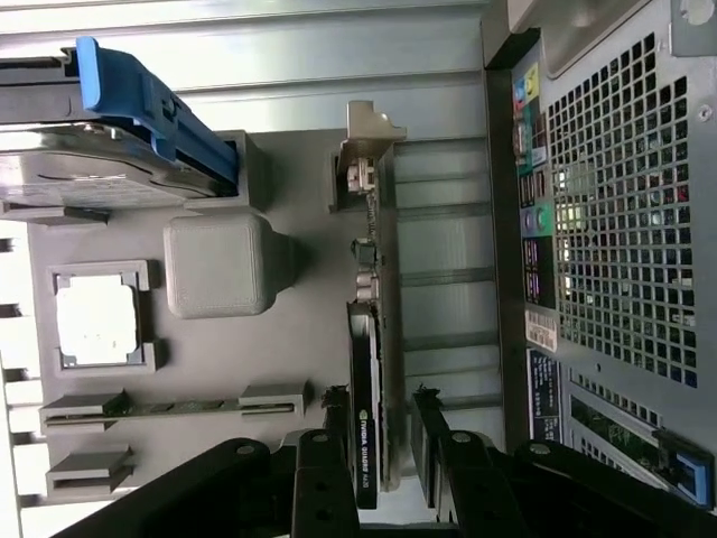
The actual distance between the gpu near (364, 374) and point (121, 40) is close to 24.3 cm.
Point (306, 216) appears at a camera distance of 26.0 cm.
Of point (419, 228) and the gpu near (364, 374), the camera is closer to the gpu near (364, 374).
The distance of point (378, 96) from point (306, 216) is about 8.3 cm.
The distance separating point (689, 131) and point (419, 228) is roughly 15.4 cm.
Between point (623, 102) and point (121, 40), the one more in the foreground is point (623, 102).
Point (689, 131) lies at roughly 12.5 cm from the camera.
